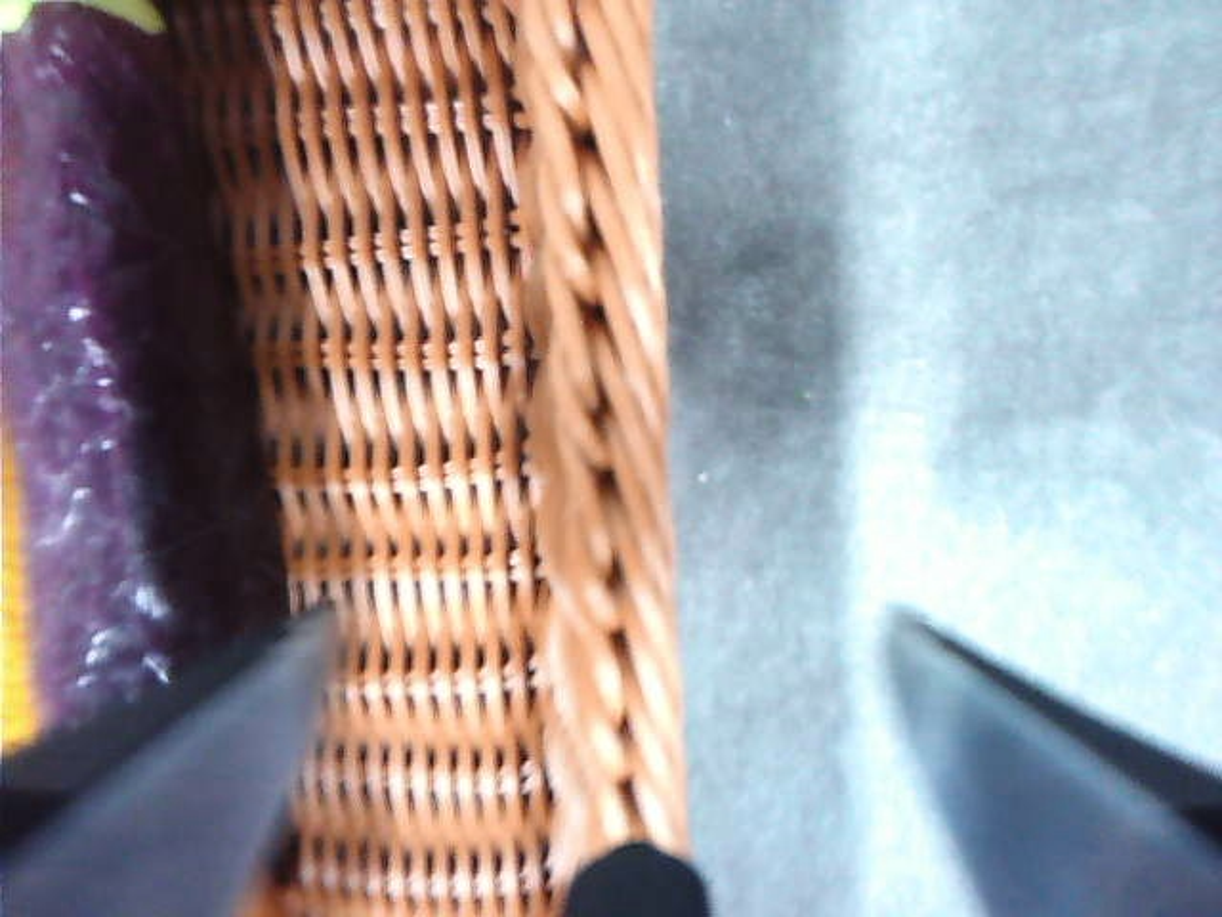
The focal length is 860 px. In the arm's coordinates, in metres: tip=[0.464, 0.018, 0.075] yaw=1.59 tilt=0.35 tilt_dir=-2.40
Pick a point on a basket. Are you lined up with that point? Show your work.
Basket: pixel (440, 220)
Where the gripper would land: (633, 662)
Error right in the picture ≈ -0.044 m
Error up in the picture ≈ 0.067 m
Picture right, in the arm's axes = (cos(yaw), sin(yaw)) = (cos(1.59), sin(1.59)) = (-0.019, 1.000)
Picture up, in the arm's axes = (-sin(yaw), cos(yaw)) = (-1.000, -0.019)
Move = error right × picture right + error up × picture up = -0.044 × (-0.019, 1.000) + 0.067 × (-1.000, -0.019) = (-0.066, -0.045) m
Goal = tip + move = (0.464, 0.018) + (-0.066, -0.045) = (0.398, -0.027) m
Distance to move = √((-0.066)² + (-0.045)²) = 0.080 m
Lined up (within 0.02 m)? 0.080 ≥ 0.02, so no
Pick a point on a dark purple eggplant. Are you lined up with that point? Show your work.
Dark purple eggplant: pixel (128, 405)
Where the gripper would land: (633, 662)
Error right in the picture ≈ -0.081 m
Error up in the picture ≈ 0.035 m
Picture right, in the arm's axes = (cos(yaw), sin(yaw)) = (cos(1.59), sin(1.59)) = (-0.019, 1.000)
Picture up, in the arm's axes = (-sin(yaw), cos(yaw)) = (-1.000, -0.019)
Move = error right × picture right + error up × picture up = -0.081 × (-0.019, 1.000) + 0.035 × (-1.000, -0.019) = (-0.033, -0.082) m
Goal = tip + move = (0.464, 0.018) + (-0.033, -0.082) = (0.431, -0.064) m
Distance to move = √((-0.033)² + (-0.082)²) = 0.088 m
Lined up (within 0.02 m)? 0.088 ≥ 0.02, so no
